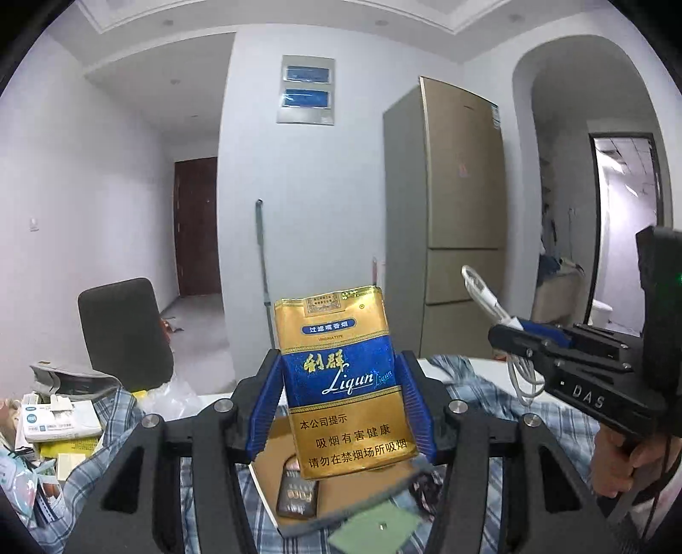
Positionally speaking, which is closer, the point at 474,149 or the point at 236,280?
the point at 474,149

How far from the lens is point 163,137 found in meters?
2.573

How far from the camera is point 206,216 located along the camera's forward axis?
137.01 inches

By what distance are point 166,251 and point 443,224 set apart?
3.590 m

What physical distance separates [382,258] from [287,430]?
51.22 inches

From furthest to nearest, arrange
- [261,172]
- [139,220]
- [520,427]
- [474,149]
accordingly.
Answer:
[139,220], [261,172], [474,149], [520,427]

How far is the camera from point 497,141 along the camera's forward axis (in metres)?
1.032

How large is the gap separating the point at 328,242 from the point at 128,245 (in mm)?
2235

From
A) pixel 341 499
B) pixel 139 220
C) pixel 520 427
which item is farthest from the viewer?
pixel 139 220

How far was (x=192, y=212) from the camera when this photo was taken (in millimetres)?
3410

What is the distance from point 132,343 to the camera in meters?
0.773

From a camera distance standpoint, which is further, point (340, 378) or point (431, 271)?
point (431, 271)

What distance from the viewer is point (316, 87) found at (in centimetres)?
120.1

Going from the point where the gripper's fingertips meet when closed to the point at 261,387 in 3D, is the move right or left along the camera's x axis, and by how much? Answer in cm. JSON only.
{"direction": "left", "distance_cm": 2.9}

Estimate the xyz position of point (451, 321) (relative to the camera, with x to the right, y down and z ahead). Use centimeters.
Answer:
(53.4, 16.5, 118.4)

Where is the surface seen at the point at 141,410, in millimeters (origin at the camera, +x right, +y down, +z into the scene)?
(-361, 222, 332)

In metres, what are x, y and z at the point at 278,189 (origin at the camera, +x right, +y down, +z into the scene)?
(-0.337, -0.527, 1.312)

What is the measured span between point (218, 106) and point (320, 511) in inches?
128.44

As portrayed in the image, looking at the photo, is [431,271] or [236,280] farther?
[236,280]

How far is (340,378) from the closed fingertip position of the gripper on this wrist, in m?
0.020

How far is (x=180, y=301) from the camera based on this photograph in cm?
350.6

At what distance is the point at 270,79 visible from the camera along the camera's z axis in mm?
1121

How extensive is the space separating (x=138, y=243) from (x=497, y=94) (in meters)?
3.603

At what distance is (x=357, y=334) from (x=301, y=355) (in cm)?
2.7

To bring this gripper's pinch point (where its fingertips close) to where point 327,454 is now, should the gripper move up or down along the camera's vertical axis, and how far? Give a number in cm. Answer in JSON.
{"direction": "down", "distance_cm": 4.0}

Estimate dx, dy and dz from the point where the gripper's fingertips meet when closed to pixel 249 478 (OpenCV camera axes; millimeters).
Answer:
(-128, 231, 147)

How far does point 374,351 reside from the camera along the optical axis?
116 millimetres
